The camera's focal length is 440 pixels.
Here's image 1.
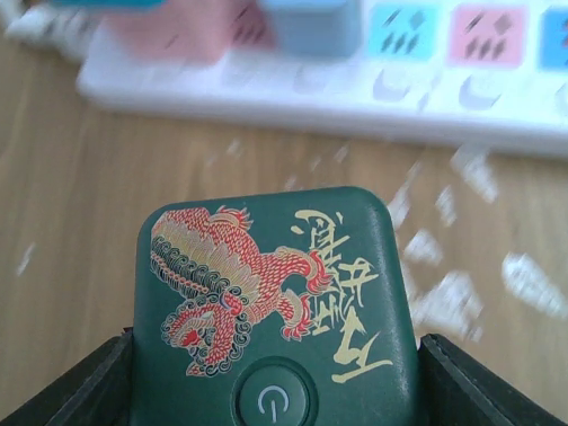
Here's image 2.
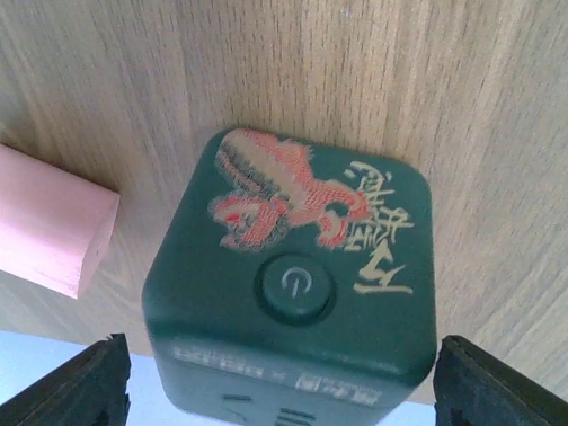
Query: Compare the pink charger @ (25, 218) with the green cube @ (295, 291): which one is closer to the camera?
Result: the green cube
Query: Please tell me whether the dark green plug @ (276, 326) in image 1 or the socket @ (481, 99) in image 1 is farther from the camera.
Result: the socket
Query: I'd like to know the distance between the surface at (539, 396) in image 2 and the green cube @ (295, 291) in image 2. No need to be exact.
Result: about 0.04 metres
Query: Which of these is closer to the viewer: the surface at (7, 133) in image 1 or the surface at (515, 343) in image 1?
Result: the surface at (515, 343) in image 1
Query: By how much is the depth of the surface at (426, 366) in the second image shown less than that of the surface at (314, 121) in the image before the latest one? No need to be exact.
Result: 0.16 metres
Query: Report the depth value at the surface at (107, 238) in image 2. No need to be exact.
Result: about 0.16 metres
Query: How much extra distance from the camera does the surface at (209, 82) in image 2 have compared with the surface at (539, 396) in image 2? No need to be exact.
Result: about 0.04 metres
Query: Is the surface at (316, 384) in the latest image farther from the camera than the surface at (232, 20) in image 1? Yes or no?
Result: no
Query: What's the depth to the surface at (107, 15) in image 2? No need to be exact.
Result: about 0.10 metres
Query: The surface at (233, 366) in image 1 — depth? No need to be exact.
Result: about 0.08 metres
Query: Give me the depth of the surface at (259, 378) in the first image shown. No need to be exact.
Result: about 0.08 metres
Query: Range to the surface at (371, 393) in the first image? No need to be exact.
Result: about 0.08 metres
